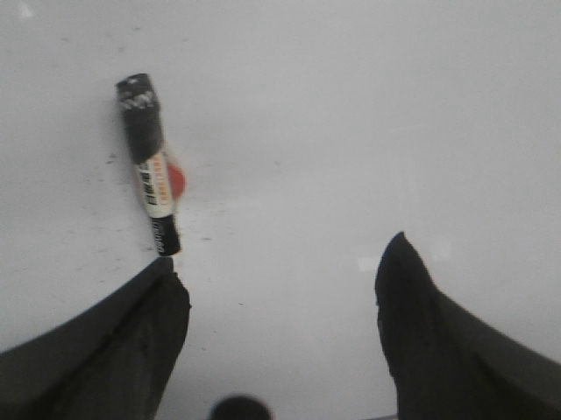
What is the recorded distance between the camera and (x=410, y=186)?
11.70 inches

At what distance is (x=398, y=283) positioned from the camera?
0.338 feet

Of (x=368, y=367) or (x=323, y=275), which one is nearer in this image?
(x=323, y=275)

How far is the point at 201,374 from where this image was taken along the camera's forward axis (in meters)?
0.347

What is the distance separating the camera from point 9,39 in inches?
9.06

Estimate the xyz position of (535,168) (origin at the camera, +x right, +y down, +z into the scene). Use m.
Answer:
(0.176, -0.015, 0.301)

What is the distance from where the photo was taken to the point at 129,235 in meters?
0.290

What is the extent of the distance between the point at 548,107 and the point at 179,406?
1.168 feet

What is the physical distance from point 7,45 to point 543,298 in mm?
415

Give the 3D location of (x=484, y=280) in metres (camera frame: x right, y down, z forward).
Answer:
(0.159, 0.070, 0.339)

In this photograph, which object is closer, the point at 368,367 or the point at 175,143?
the point at 175,143

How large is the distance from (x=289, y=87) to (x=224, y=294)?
6.22 inches

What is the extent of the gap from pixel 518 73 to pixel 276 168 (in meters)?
0.161

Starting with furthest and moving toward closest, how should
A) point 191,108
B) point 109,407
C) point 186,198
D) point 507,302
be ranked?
point 507,302 → point 186,198 → point 191,108 → point 109,407

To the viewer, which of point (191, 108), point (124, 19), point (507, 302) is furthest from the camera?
point (507, 302)

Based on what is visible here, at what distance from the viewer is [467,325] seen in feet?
0.263

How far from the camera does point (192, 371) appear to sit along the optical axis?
344mm

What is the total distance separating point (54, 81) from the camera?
9.54 inches

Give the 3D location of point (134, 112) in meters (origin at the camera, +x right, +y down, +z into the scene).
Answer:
(-0.078, -0.041, 0.228)

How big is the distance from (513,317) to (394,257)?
1.026 feet

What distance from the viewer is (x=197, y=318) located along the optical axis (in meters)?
0.324

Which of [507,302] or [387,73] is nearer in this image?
[387,73]

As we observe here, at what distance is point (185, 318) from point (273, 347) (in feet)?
0.828
